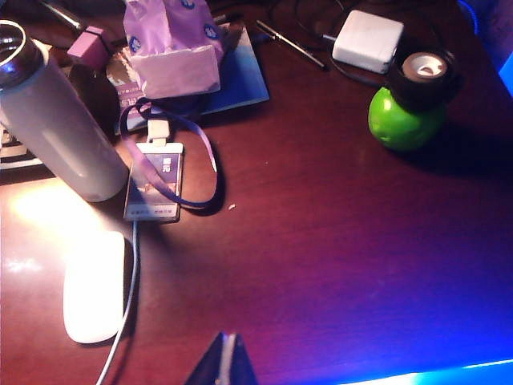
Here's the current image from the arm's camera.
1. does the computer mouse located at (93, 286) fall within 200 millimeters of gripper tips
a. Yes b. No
b
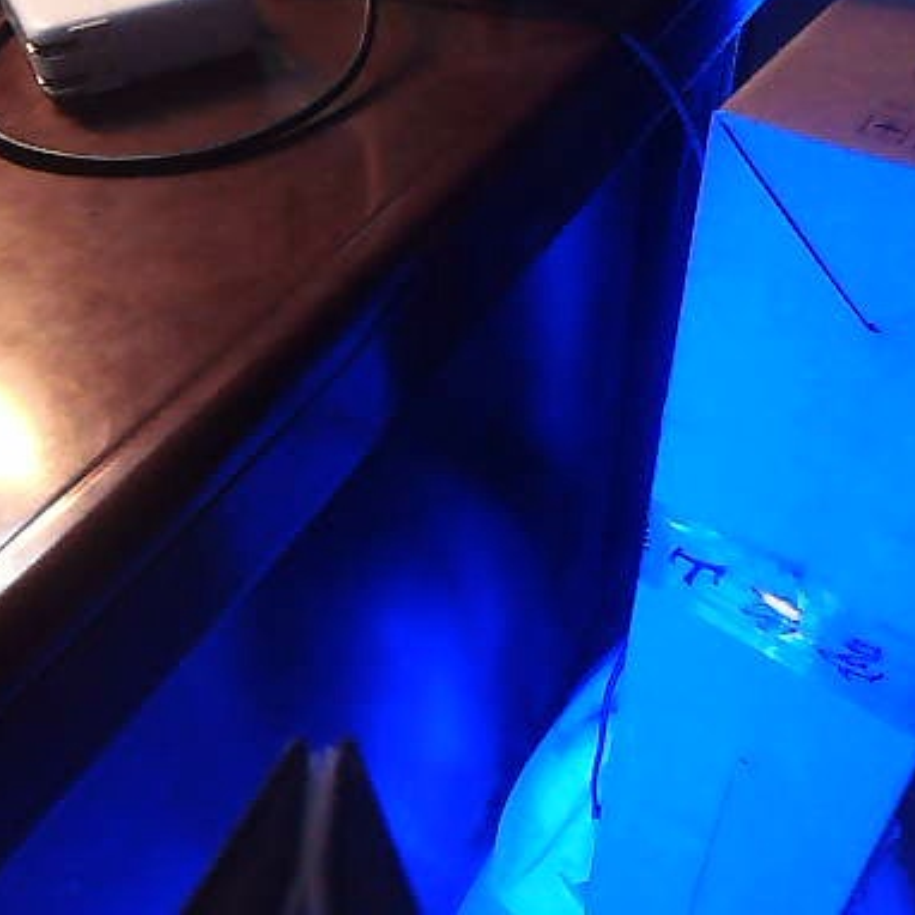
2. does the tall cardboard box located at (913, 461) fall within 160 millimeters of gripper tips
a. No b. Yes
a
